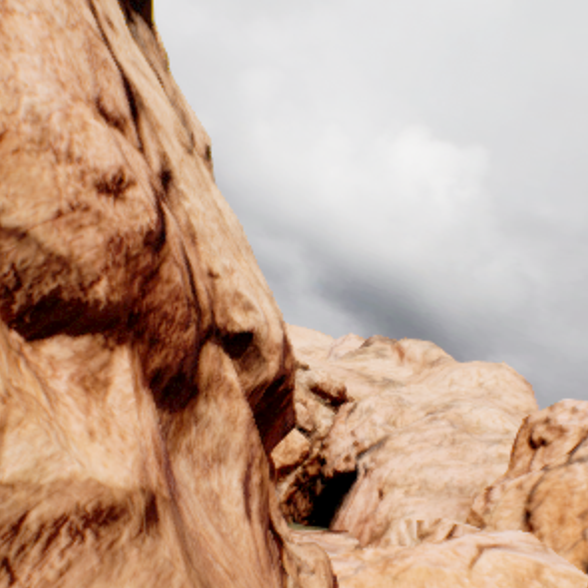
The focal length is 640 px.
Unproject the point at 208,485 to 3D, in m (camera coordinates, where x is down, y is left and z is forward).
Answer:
(1.80, 0.77, 5.87)

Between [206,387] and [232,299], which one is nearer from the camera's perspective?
[206,387]

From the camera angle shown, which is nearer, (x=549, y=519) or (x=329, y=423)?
(x=549, y=519)

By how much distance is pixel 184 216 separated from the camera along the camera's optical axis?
24.3 ft

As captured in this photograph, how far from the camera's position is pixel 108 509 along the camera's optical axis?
3.48 m

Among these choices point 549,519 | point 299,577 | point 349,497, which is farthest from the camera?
point 349,497

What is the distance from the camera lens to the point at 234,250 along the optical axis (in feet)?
29.9

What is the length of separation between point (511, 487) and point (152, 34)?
23.2 metres

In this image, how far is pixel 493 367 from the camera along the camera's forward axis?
45004 mm

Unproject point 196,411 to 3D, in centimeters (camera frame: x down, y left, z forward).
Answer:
(116, 91, 617)

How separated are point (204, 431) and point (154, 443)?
5.54ft

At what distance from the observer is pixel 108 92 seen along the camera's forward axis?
6.06m

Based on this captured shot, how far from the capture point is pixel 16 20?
442 cm

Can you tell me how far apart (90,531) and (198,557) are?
45.8 inches

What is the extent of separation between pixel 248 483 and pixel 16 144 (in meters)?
4.20

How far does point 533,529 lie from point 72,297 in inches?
952

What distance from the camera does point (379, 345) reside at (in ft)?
226

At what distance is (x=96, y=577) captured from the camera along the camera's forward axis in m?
3.36

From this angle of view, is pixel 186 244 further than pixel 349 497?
No

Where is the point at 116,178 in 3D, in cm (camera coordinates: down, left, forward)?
(-80, 124, 485)

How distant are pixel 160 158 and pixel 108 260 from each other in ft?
10.3

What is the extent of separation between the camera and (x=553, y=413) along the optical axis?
30.4 meters

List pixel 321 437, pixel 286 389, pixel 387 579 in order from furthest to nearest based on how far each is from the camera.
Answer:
pixel 321 437, pixel 387 579, pixel 286 389
